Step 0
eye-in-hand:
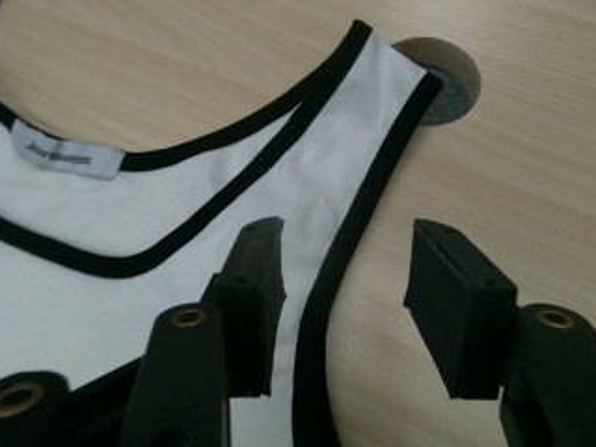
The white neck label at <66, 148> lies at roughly 8 inches from the camera.
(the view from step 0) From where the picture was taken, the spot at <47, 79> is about 8 inches away.
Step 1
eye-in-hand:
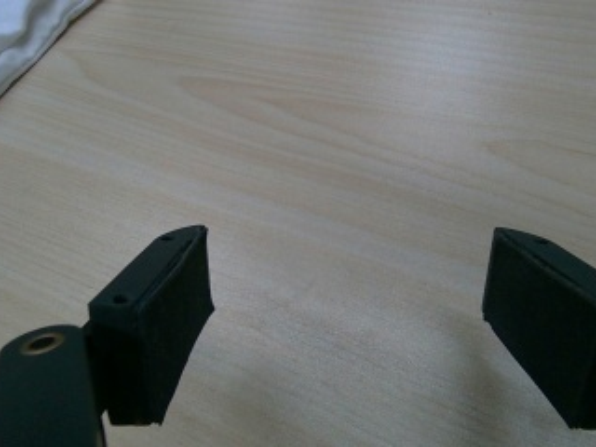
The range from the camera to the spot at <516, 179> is 6 inches.
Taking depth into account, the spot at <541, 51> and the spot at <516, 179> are 3 inches apart.
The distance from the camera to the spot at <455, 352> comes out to 4 inches.
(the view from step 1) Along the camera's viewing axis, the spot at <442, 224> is 5 inches out.
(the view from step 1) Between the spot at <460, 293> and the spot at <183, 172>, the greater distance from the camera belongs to the spot at <183, 172>.
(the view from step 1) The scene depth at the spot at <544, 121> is 6 inches.
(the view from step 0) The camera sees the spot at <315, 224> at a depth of 7 inches.
